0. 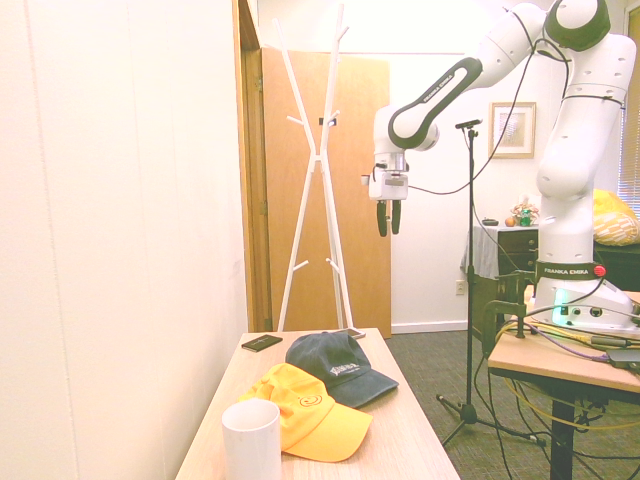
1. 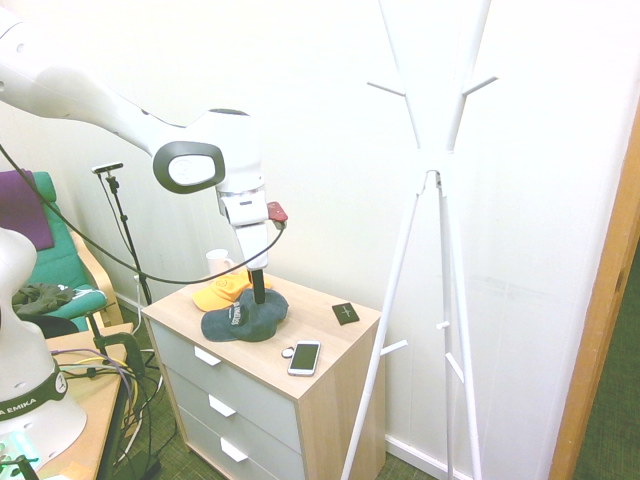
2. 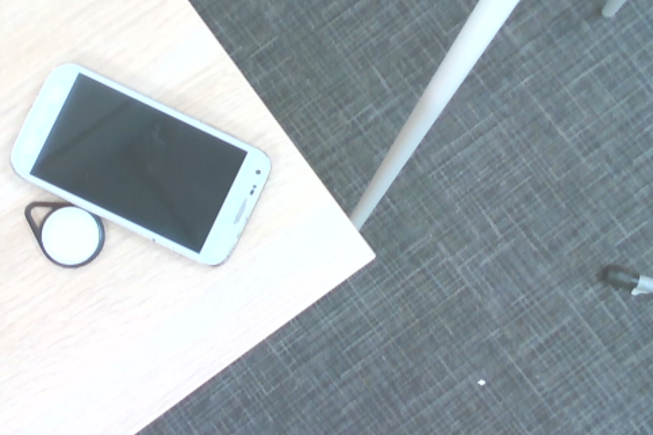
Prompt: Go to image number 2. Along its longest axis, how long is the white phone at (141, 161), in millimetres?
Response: I make the white phone at (141, 161) about 138 millimeters.

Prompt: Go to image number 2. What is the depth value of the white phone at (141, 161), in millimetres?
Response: It's 463 millimeters away.

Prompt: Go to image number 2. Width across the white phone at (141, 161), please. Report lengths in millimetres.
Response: About 70 millimeters, judging by the image.

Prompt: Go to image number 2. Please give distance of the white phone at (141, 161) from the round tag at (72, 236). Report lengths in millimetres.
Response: Estimated: 58 millimeters.

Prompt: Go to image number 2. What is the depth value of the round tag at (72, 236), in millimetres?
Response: Its depth is about 466 millimeters.

